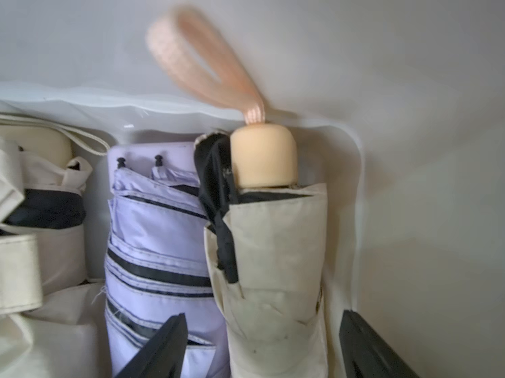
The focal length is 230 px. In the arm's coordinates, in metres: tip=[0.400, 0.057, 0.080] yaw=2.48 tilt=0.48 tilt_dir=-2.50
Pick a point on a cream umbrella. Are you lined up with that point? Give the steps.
Cream umbrella: at (277, 261)
Spot straight below the gripper: (263, 326)
Gap right in the picture ≈ 0.005 m
Gap up in the picture ≈ 0.026 m
Picture right, in the arm's axes = (cos(yaw), sin(yaw)) = (cos(2.48), sin(2.48)) = (-0.789, 0.614)
Picture up, in the arm's axes = (-sin(yaw), cos(yaw)) = (-0.614, -0.789)
Move = gap right · picture right + gap up · picture up = 0.005 · (-0.789, 0.614) + 0.026 · (-0.614, -0.789) = (-0.020, -0.017) m
New position = tip + move = (0.400, 0.057) + (-0.020, -0.017) = (0.380, 0.040) m
Distance to move = √((-0.020)² + (-0.017)²) = 0.026 m
Lined up (within 0.02 m)? 0.026 ≥ 0.02, so no
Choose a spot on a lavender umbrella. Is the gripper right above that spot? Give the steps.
Lavender umbrella: at (157, 244)
Spot straight below the gripper: (263, 326)
Gap right in the picture ≈ -0.049 m
Gap up in the picture ≈ 0.029 m
Picture right, in the arm's axes = (cos(yaw), sin(yaw)) = (cos(2.48), sin(2.48)) = (-0.789, 0.614)
Picture up, in the arm's axes = (-sin(yaw), cos(yaw)) = (-0.614, -0.789)
Move = gap right · picture right + gap up · picture up = -0.049 · (-0.789, 0.614) + 0.029 · (-0.614, -0.789) = (0.021, -0.053) m
New position = tip + move = (0.400, 0.057) + (0.021, -0.053) = (0.421, 0.004) m
Distance to move = √(0.021² + (-0.053)²) = 0.057 m
Lined up (within 0.02 m)? 0.057 ≥ 0.02, so no
